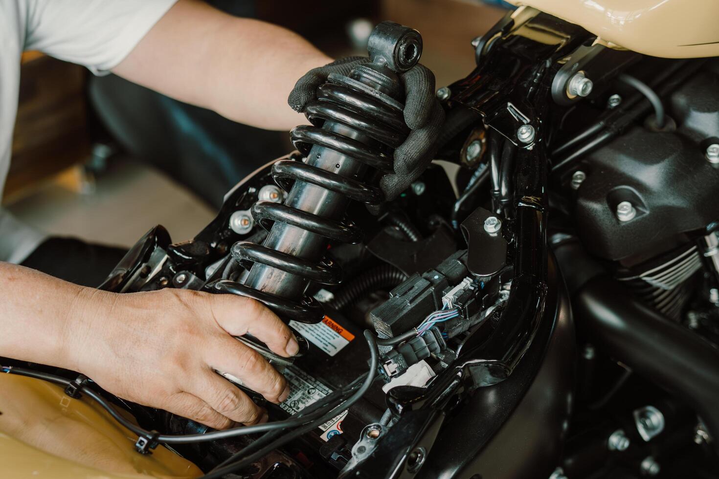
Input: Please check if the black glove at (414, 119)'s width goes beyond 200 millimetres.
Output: no
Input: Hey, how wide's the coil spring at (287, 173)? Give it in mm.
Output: 78 millimetres
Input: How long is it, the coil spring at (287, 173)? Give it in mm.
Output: 185 millimetres
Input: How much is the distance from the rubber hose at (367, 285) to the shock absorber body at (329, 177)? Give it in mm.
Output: 179 millimetres
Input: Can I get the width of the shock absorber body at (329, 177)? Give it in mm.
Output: 80 millimetres
